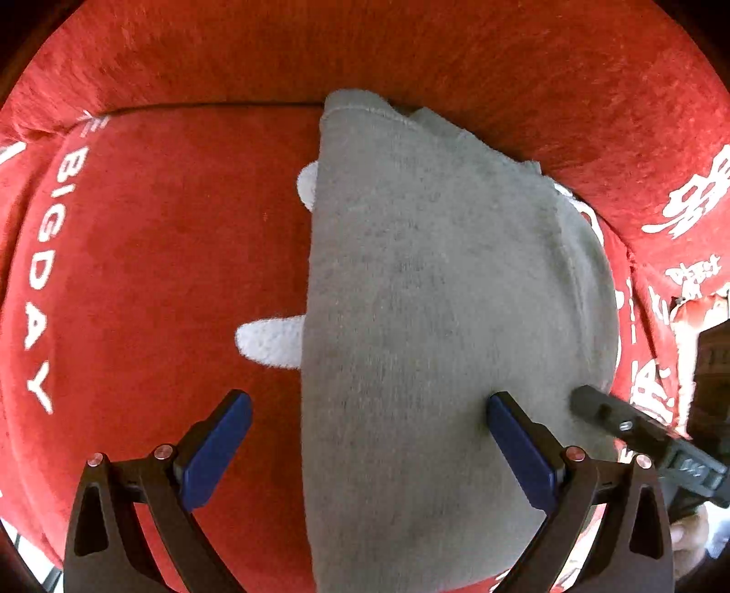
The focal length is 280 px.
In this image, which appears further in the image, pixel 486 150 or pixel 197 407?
pixel 486 150

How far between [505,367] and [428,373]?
0.159 ft

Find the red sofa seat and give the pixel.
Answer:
(160, 274)

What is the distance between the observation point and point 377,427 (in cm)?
10.4

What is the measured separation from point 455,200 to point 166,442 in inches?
8.24

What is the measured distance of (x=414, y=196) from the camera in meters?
0.136

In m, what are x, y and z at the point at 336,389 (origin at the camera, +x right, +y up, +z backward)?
(-0.012, -0.030, -0.104)

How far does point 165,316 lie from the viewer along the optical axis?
0.122 m

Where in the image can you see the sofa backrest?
(365, 55)

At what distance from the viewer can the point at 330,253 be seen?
117 millimetres

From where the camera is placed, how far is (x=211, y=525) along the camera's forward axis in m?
0.103

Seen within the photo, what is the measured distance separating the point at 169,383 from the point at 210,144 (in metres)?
0.147

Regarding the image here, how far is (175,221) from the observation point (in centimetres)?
13.1

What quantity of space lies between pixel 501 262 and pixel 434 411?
9.6 cm

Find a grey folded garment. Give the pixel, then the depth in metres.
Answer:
(434, 297), 0.128 metres

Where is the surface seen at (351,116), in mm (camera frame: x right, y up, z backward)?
(-8, 114, -138)

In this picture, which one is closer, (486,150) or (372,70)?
(372,70)

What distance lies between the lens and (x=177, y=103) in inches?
5.13

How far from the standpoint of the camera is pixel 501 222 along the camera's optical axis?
6.36 inches

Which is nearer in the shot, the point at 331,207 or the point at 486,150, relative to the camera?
the point at 331,207
